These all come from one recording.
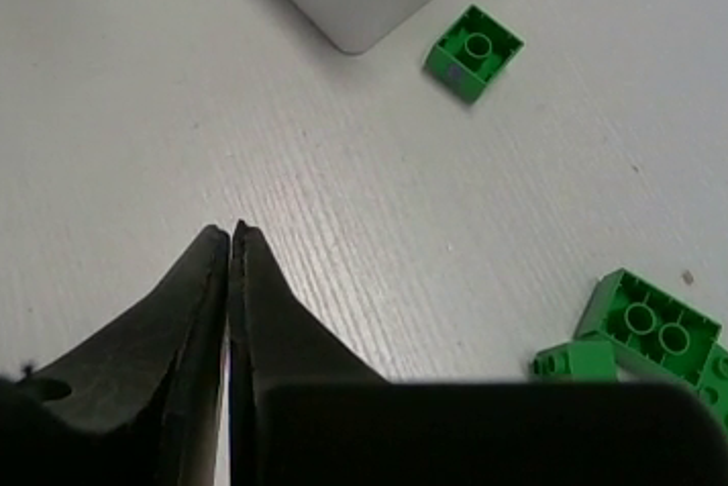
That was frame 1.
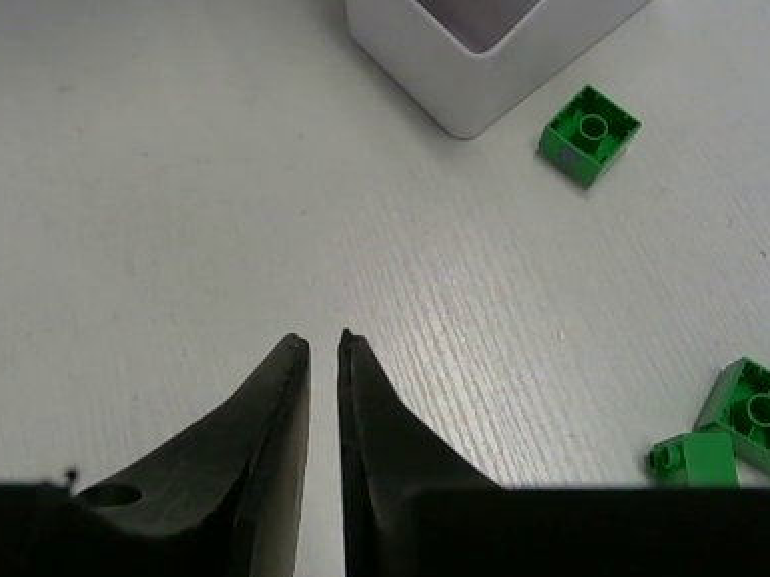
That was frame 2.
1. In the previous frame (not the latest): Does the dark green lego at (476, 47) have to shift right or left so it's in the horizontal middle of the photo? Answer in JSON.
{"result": "left"}
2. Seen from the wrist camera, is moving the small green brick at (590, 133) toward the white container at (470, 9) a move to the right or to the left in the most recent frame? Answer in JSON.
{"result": "left"}
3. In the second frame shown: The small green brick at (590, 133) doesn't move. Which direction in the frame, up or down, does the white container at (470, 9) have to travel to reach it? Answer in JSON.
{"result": "down"}
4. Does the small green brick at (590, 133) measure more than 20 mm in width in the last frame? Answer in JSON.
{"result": true}
